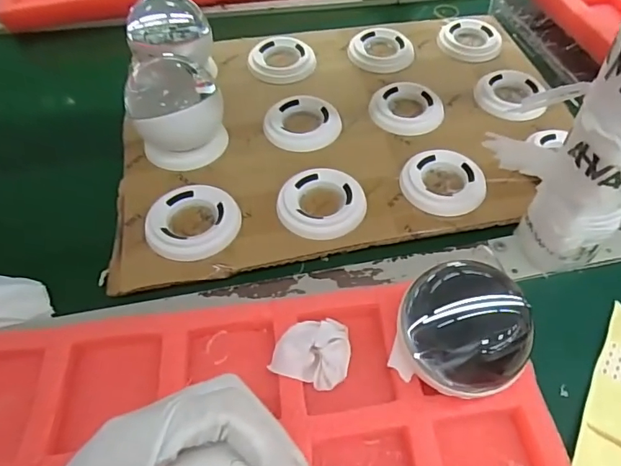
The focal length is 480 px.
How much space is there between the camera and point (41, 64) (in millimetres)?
619

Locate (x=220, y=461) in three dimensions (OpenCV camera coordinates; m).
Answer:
(-0.037, 0.096, 0.209)

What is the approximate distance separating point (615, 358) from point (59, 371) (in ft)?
1.169

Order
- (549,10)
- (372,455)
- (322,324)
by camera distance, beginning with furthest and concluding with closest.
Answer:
1. (549,10)
2. (322,324)
3. (372,455)

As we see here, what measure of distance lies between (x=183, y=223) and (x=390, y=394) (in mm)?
207

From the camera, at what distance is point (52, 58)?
2.070 feet

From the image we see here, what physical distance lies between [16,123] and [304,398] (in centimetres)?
49.3

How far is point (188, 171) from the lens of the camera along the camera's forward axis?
43.2 centimetres

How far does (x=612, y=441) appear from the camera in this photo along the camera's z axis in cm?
28.5

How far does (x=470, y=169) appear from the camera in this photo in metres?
0.406

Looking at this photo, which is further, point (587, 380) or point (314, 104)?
point (314, 104)

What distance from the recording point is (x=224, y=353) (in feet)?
1.024

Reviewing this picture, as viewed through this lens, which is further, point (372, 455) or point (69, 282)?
point (69, 282)

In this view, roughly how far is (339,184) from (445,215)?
0.092m

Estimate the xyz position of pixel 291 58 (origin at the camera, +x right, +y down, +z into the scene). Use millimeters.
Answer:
(-19, -187, 517)

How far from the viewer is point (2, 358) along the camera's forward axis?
1.004 feet

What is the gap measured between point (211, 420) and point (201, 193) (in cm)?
23.2

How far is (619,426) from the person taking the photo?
290 millimetres

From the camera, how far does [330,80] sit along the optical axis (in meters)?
0.501

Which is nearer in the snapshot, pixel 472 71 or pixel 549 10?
pixel 472 71

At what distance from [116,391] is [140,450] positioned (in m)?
0.114

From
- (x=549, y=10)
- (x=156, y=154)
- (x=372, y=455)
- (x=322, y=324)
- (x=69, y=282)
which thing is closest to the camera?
(x=372, y=455)

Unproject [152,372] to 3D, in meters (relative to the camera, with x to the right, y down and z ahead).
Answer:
(-0.094, 0.084, 0.301)
